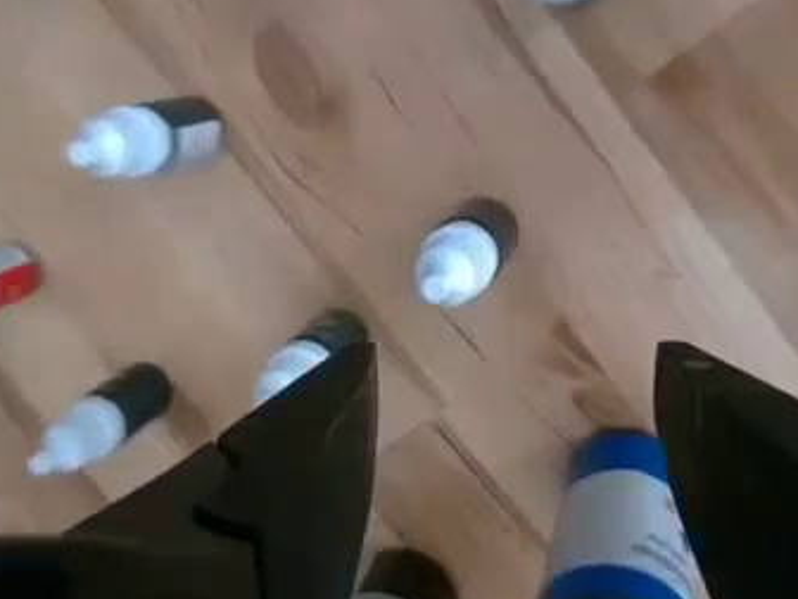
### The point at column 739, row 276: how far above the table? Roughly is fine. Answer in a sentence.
Its height is 0 mm.

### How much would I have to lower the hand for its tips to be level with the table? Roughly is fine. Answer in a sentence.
The tips are 96 mm up.

